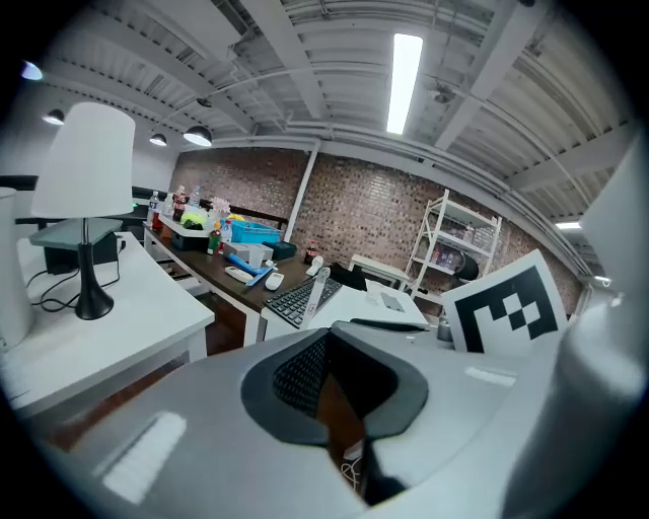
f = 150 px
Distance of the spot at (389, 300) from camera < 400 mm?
No.
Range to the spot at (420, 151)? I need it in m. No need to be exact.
Estimated at 1.79 m.
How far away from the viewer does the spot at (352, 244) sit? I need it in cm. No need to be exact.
Roughly 259 cm from the viewpoint.
